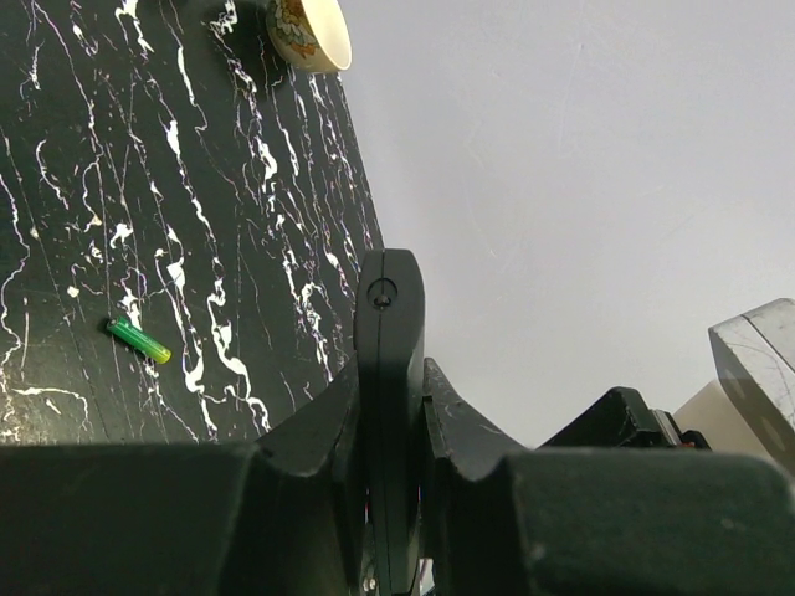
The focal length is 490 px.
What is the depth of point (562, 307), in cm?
75.4
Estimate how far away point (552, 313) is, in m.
0.76
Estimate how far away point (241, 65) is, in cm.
47.5
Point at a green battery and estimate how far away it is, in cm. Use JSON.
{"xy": [119, 325], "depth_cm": 29.0}
